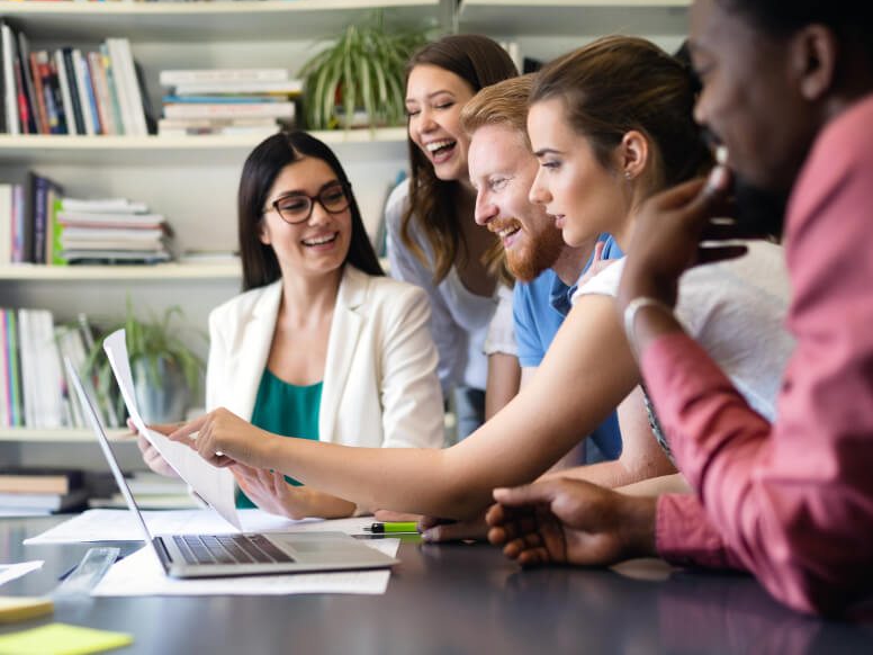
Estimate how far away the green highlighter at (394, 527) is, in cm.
125.0
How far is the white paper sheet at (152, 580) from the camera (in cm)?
90.9
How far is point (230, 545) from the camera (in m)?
1.035
